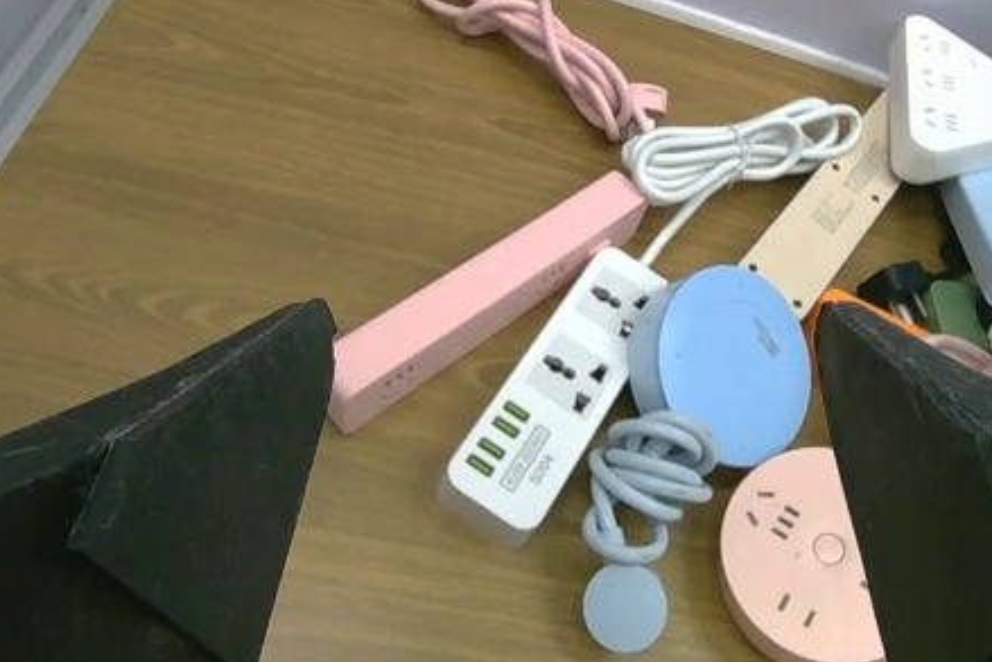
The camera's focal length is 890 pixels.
Which side of the pink round socket would I tap, left or right as seen in the image, to move it farther from the white plug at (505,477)? -> left
Rotate this picture by 180°. Which side is the white plug on relative to the pink round socket, right or left? -> right
